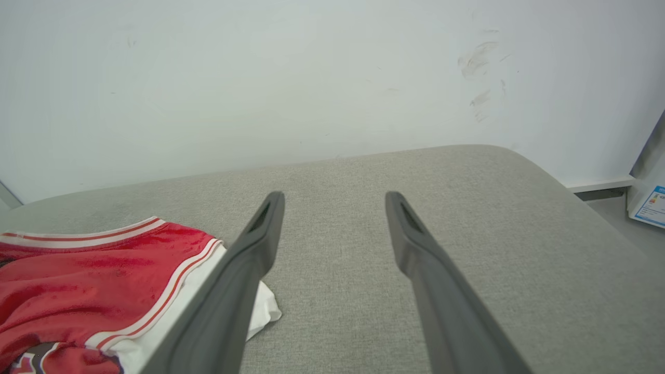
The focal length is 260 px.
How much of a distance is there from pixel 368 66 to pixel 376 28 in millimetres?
74

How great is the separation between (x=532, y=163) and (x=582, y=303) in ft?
0.876

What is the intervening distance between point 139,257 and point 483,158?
51.7cm

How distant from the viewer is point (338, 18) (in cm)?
50.4

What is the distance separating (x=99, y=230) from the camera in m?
0.373

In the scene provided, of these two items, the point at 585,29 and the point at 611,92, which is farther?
the point at 611,92

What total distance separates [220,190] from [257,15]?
35.8cm

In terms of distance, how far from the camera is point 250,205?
0.375 meters

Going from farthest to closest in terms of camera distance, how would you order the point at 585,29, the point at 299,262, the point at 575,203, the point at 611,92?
the point at 611,92, the point at 585,29, the point at 575,203, the point at 299,262

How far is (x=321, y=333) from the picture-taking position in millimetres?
220

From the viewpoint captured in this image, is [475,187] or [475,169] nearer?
[475,187]

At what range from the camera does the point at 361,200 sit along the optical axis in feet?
1.164

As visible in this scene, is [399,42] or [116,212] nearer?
[116,212]

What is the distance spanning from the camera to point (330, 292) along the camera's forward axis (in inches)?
9.79

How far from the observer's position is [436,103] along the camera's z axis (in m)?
0.599

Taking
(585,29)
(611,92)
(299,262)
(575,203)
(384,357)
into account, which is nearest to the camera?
(384,357)

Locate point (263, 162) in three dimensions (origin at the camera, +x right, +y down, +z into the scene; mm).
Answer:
(-182, -57, 681)

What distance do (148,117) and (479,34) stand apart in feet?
2.559

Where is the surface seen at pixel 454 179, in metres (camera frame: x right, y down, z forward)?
(0.185, -0.006, 0.378)

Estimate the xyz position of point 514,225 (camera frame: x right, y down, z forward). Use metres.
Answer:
(0.218, 0.050, 0.296)

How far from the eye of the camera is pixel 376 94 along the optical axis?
1.925ft

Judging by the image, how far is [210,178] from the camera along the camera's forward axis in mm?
479

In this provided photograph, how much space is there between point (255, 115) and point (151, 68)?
9.60 inches
